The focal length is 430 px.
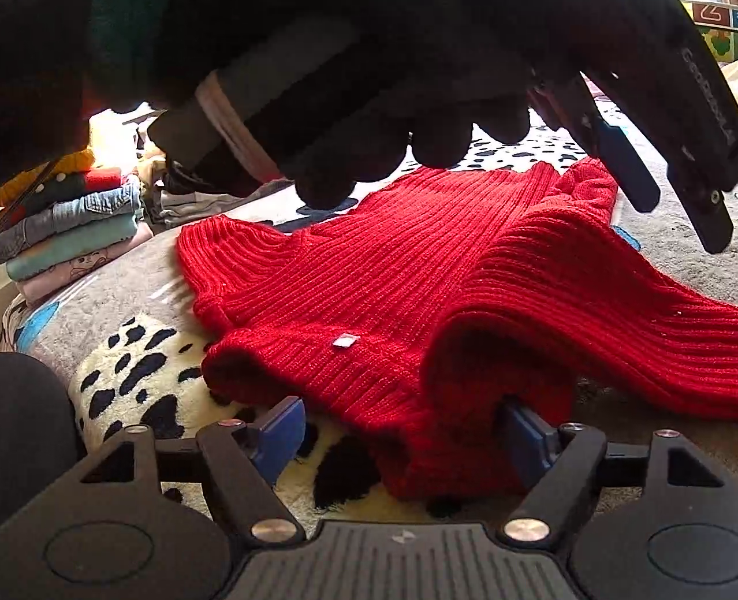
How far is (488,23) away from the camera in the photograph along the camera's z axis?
0.099 metres

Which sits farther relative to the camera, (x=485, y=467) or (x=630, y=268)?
(x=630, y=268)

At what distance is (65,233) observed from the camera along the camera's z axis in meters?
0.451

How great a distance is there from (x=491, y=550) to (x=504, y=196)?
0.345 m

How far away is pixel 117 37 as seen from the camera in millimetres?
104

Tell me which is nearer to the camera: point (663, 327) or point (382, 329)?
point (663, 327)

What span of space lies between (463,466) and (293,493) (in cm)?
7.1

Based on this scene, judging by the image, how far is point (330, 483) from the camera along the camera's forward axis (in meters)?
0.160

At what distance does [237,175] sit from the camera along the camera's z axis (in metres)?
0.130

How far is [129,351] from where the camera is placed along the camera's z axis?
28.0cm

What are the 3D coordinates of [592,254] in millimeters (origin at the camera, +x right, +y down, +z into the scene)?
(91, -19, 158)

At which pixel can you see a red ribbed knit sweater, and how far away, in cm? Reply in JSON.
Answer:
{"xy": [406, 284], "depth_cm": 24.9}

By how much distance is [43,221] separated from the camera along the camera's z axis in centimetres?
42.8

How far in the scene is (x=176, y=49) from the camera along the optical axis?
11.0 cm

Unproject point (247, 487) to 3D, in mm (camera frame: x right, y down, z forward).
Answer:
(-22, 33, 69)

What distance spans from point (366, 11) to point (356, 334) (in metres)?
0.149

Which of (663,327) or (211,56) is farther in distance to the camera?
(663,327)

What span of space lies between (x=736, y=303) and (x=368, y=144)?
0.226 m
